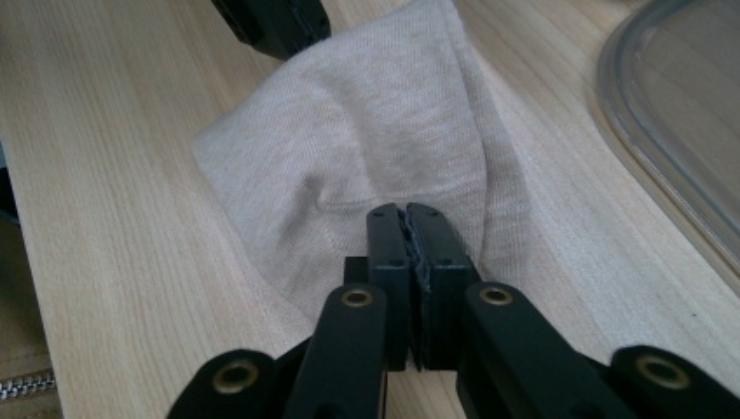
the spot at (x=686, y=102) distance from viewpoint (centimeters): 12.4
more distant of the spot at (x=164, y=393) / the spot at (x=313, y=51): spot at (x=164, y=393)
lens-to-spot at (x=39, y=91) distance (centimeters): 15.7
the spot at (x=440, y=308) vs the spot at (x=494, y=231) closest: spot at (x=440, y=308)
